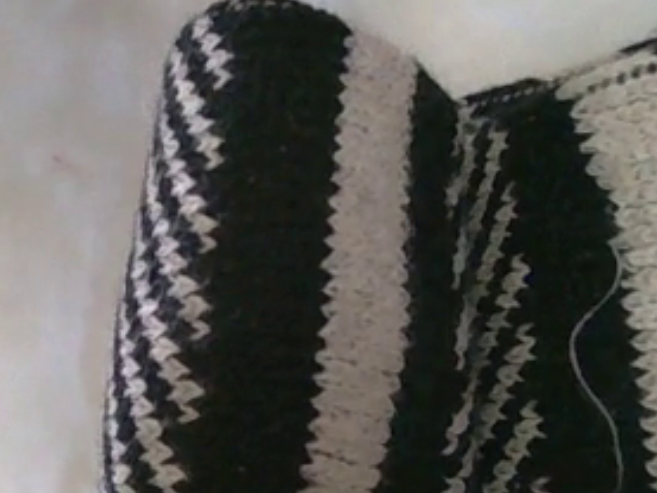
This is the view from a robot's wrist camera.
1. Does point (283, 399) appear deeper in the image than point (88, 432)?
no
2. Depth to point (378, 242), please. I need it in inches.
3.6 in
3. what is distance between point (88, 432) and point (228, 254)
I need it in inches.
1.6 in
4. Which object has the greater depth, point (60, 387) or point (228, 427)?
point (60, 387)
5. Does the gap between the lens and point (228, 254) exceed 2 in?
yes
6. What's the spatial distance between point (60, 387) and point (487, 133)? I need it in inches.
2.4 in
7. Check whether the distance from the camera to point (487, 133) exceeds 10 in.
no
